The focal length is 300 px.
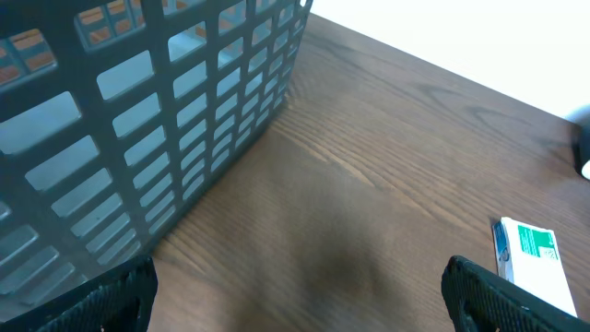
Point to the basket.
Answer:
(138, 110)

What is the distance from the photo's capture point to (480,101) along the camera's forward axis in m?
0.50

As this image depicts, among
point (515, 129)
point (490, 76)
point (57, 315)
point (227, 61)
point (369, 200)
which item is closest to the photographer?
point (57, 315)

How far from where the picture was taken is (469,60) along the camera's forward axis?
0.53 m

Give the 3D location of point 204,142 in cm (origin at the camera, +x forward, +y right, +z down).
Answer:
(21.9, -6.8, -1.8)

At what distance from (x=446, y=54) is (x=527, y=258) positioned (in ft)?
1.27

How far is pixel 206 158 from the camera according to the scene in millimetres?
238

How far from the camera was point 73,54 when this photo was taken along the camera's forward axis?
3.81 inches

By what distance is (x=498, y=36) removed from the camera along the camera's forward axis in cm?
48.3

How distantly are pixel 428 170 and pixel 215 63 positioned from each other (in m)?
0.30

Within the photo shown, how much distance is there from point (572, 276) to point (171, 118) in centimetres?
41.7

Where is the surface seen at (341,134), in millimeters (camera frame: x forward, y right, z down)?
(392, 57, -43)

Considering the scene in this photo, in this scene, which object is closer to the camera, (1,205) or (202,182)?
(1,205)

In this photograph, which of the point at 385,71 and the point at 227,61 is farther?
the point at 385,71

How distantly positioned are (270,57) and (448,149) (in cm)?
28.9

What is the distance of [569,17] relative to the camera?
430 millimetres

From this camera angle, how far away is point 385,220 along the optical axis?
1.053ft

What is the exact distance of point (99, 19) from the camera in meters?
0.37
